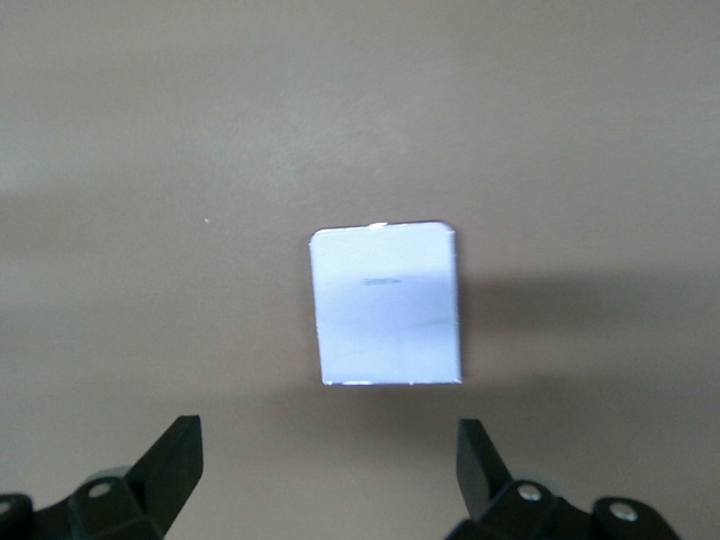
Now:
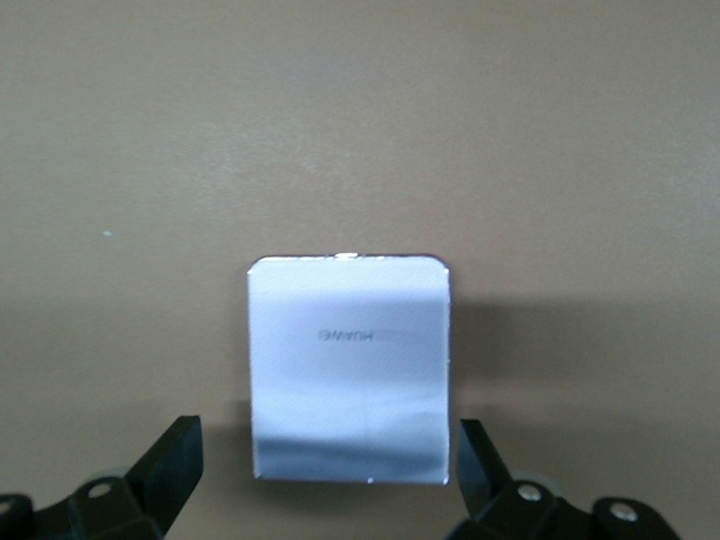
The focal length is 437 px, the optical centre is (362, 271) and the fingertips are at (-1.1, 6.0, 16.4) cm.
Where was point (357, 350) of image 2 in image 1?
[390, 292]
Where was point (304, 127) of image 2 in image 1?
[341, 132]
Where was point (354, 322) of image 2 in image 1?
[387, 271]
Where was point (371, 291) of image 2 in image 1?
[397, 250]
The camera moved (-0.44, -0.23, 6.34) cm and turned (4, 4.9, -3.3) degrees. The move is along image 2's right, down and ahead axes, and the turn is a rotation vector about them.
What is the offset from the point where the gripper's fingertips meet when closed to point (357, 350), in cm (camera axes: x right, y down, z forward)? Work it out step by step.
In image 1: (390, 292)
Lens distortion: small
Without the rotation = (390, 292) rotated by (-4, -4.9, 3.3) degrees = (351, 323)
Shift in y = 323 - 350 = -27 px
Pixels from centre = 323 - 271 = 52 px
Depth = (focal length · move down - pixels from centre · move ahead) / shift = (437 · (-0.23) - 52 · 6.34) / (-27) = (-100.51 - 329.68) / (-27) = -430.19 / (-27) = 15.9 cm
Right of the camera = (x - centre x) · depth / focal length = (357 - 362) · 15.9 / 437 = -0.2 cm
Down from the camera = (y - centre y) · depth / focal length = (350 - 271) · 15.9 / 437 = 2.9 cm
From the fingertips = (right, down, depth) - fingertips = (-0.2, 2.9, 15.9) - (-1.1, 6.0, 16.4) = (0.9, -3.1, -0.5) cm
Would closing now pinch that exact spot? no
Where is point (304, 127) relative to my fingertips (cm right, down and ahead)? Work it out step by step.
In image 1: (341, 132)
Lens distortion: small
Without the rotation = (341, 132) rotated by (-4, -4.9, 3.3) degrees = (311, 162)
Shift in y = 162 - 127 = 35 px
Pixels from centre = 162 - 271 = -109 px
Depth = (focal length · move down - pixels from centre · move ahead) / shift = (437 · (-0.23) - (-109) · 6.34) / 35 = (-100.51 - (-691.06)) / 35 = 590.55 / 35 = 16.9 cm
Right of the camera = (x - centre x) · depth / focal length = (304 - 362) · 16.9 / 437 = -2.2 cm
Down from the camera = (y - centre y) · depth / focal length = (127 - 271) · 16.9 / 437 = -5.6 cm
From the fingertips = (right, down, depth) - fingertips = (-2.2, -5.6, 16.9) - (-1.1, 6.0, 16.4) = (-1.1, -11.6, 0.5) cm
Would closing now pinch that exact spot? no
